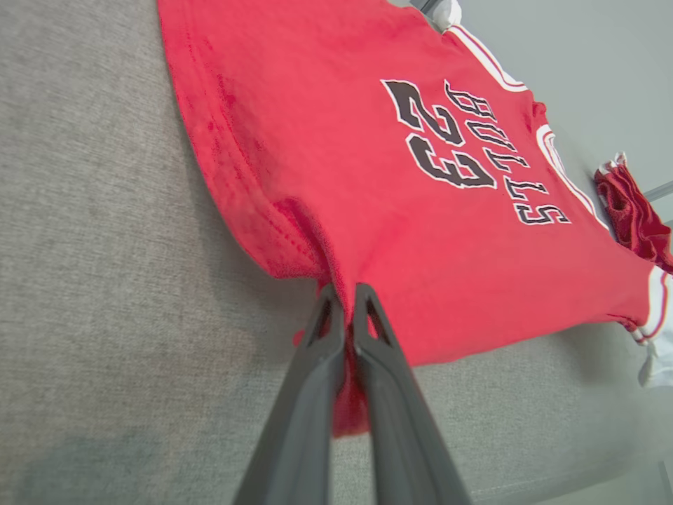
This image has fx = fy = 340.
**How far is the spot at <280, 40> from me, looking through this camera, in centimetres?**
21.0 centimetres.

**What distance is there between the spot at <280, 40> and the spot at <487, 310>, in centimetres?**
20.0 centimetres.

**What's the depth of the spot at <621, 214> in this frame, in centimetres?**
41.6 centimetres.

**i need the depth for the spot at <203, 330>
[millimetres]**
142 millimetres.

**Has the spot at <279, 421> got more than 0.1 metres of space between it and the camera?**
Nope.

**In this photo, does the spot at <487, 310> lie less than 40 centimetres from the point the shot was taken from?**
Yep.

